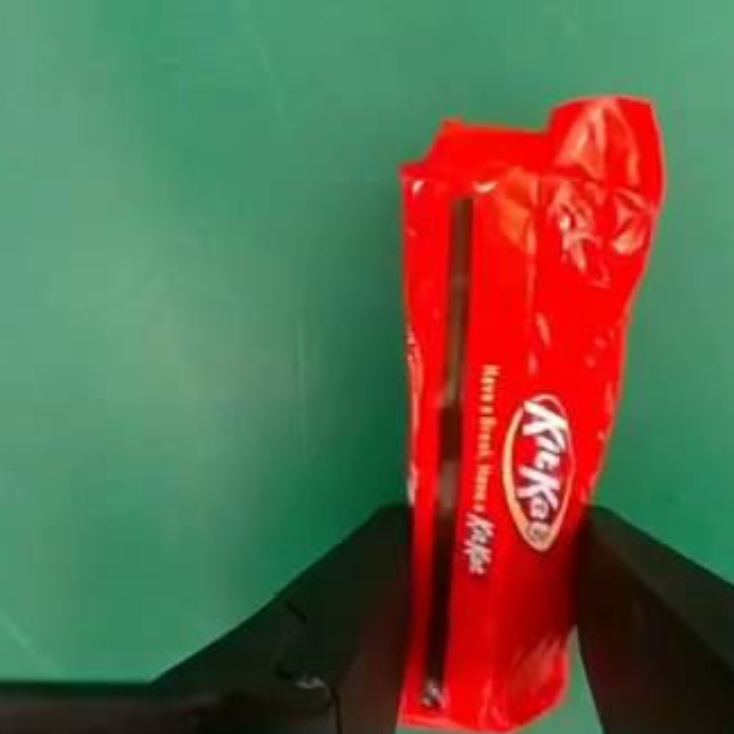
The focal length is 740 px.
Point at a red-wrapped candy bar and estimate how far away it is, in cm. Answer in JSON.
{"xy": [528, 205], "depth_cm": 8.3}
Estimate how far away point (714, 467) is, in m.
0.111
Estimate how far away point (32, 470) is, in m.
0.109
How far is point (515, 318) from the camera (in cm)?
8.6
